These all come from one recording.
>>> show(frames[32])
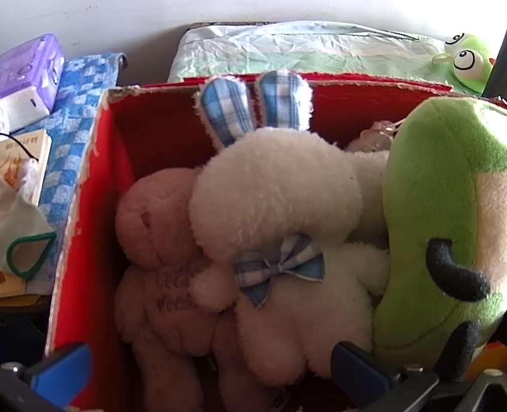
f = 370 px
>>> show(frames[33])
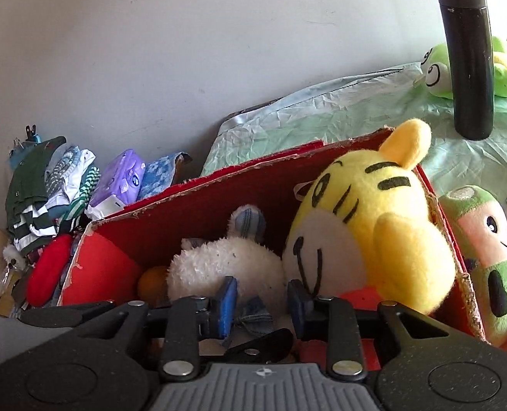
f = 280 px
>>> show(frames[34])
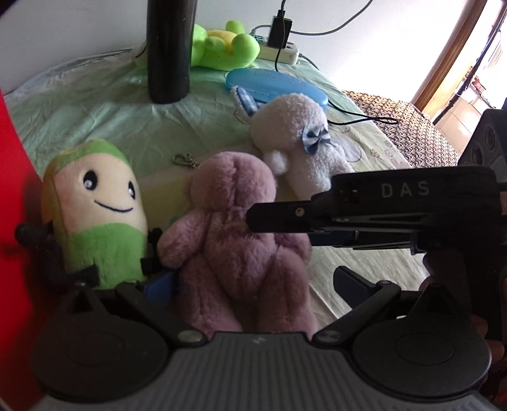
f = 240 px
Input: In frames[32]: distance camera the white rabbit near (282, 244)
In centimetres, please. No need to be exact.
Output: Around 15 centimetres.
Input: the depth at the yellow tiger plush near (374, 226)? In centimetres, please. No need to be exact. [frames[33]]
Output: 11 centimetres or so.
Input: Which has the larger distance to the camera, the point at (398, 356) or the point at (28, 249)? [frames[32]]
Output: The point at (28, 249) is farther.
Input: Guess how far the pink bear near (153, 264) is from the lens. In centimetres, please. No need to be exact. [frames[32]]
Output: It's 19 centimetres away.
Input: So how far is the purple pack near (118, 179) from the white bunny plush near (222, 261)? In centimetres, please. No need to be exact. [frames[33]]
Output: Best guess: 45 centimetres.
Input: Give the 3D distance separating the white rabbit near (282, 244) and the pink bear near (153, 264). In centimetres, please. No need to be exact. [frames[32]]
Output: About 7 centimetres apart.
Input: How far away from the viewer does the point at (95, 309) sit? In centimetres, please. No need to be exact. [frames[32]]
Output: 16 centimetres or so.
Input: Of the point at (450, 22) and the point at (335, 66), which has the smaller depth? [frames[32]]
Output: The point at (335, 66) is in front.
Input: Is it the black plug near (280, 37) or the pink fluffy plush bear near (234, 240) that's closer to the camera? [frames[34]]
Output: The pink fluffy plush bear sits closer.
